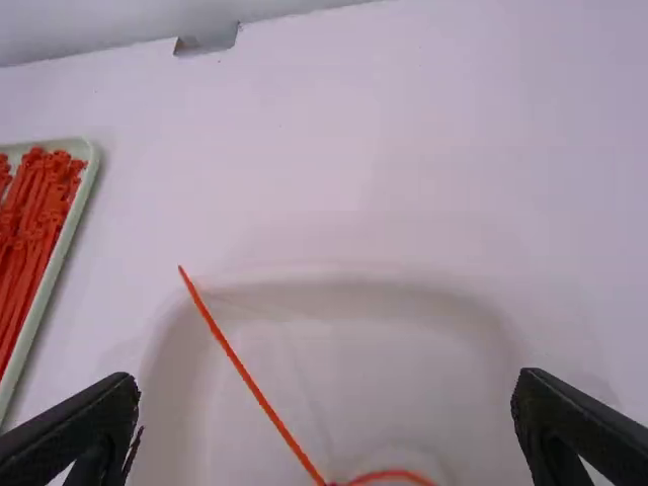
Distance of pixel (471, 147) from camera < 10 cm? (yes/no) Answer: No.
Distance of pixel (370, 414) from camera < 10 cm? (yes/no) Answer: No.
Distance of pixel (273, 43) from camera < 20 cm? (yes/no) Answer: No.
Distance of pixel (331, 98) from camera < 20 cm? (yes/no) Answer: No.
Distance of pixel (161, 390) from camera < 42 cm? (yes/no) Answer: Yes.
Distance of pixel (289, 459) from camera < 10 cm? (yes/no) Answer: No.
